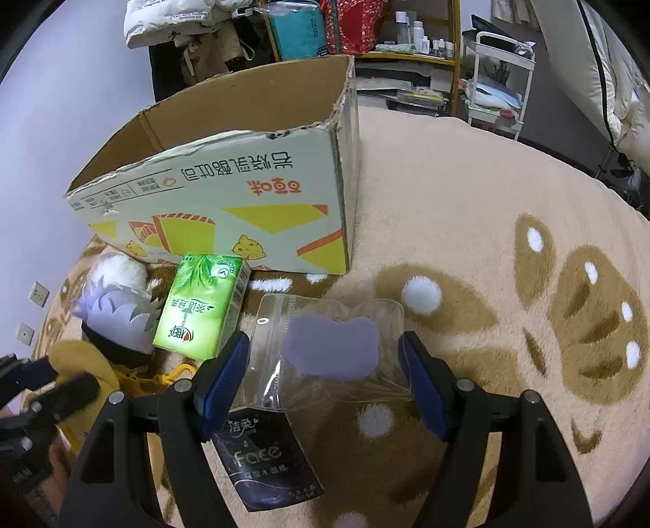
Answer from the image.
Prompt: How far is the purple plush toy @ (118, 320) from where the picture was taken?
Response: 12.6 centimeters

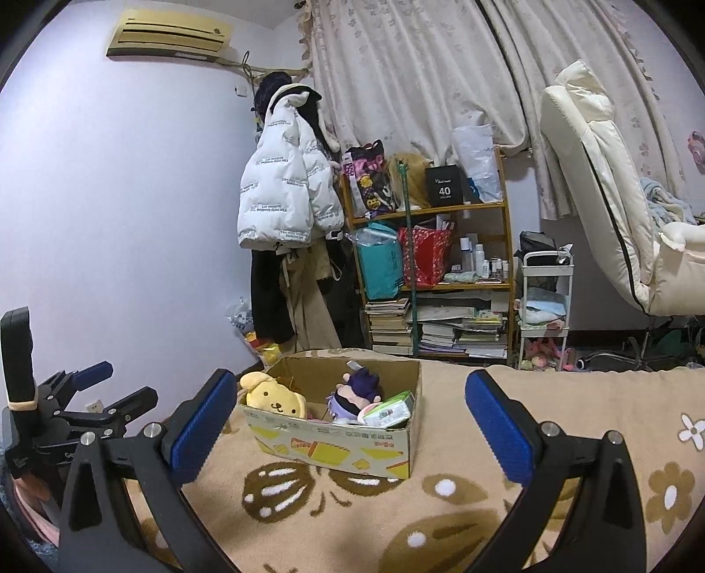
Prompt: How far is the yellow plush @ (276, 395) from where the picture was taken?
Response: 36.1 centimeters

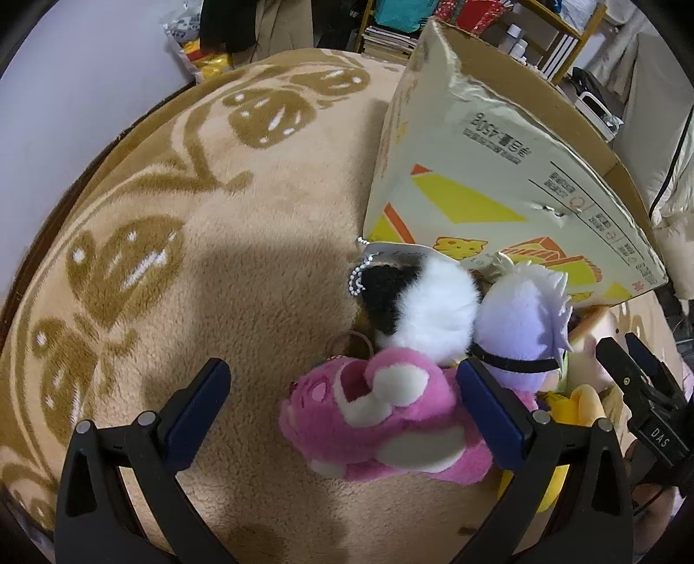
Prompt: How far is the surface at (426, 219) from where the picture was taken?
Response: 12.3 centimeters

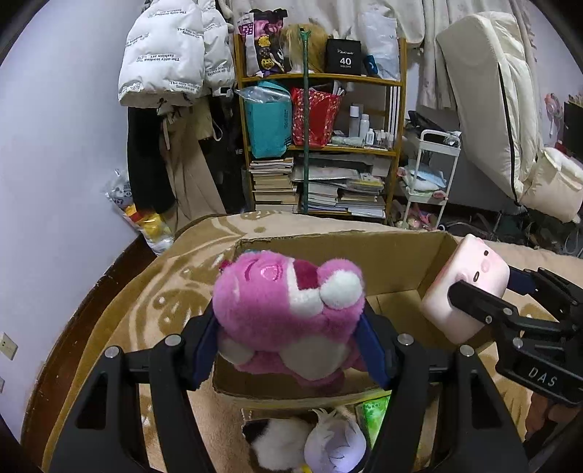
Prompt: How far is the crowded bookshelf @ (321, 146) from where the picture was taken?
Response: 89.7 centimeters

